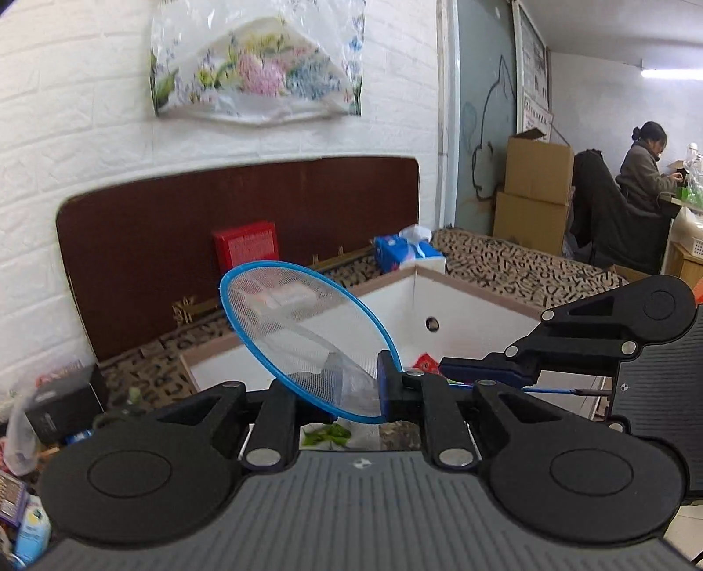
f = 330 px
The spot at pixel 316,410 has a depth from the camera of 9.7 cm.
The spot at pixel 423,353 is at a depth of 41.0 cm.
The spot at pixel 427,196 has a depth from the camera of 97.8 cm.
